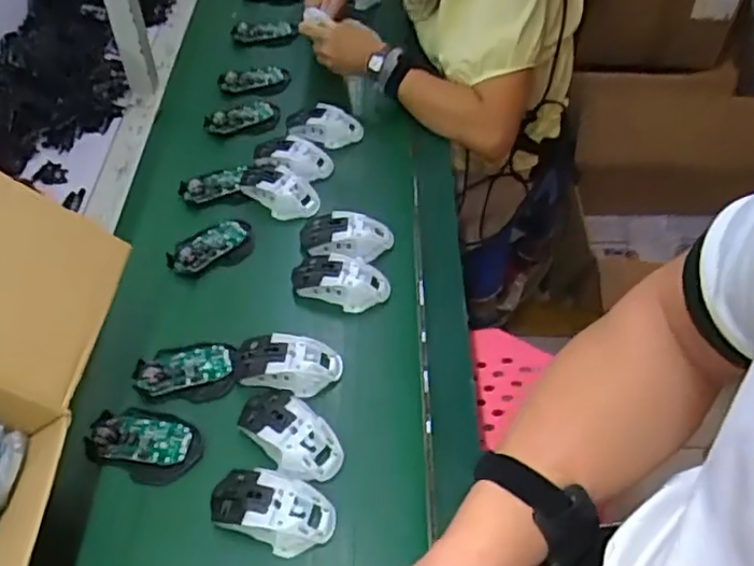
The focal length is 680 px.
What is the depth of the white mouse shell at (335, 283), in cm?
81.0
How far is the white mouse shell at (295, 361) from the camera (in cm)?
73.0
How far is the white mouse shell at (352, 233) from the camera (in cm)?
86.0
